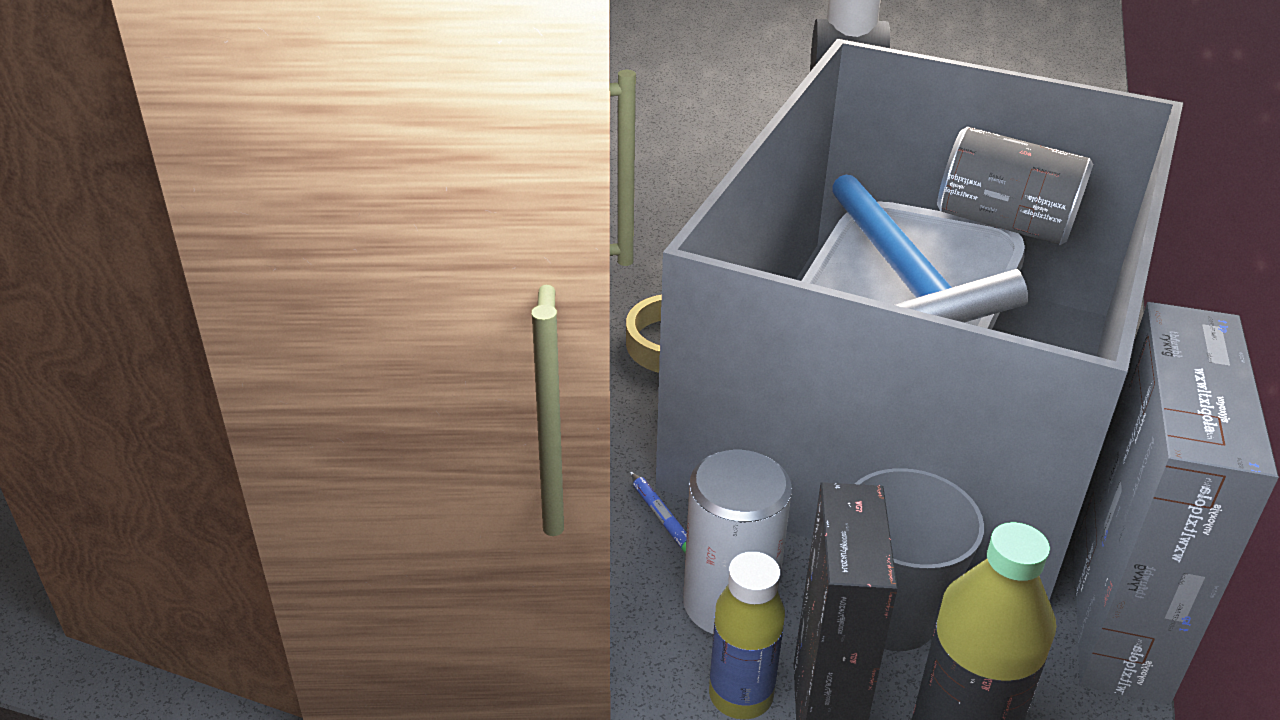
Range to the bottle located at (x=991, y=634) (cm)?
about 64.2 cm
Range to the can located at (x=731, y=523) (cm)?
about 74.3 cm
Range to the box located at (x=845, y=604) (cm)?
about 64.1 cm
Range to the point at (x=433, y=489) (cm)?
about 62.2 cm
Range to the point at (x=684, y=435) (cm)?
about 88.5 cm
